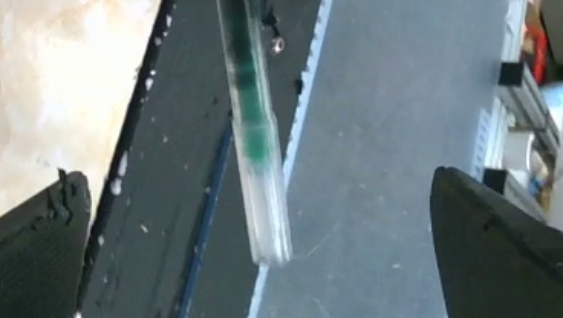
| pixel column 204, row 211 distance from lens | 12.7in |
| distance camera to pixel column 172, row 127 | 11.7in |
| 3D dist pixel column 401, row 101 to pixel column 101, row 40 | 12.0in |
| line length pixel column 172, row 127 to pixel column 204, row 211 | 1.9in |
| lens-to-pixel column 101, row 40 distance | 10.2in |
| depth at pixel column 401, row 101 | 20.2in |
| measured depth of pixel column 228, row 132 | 13.0in |
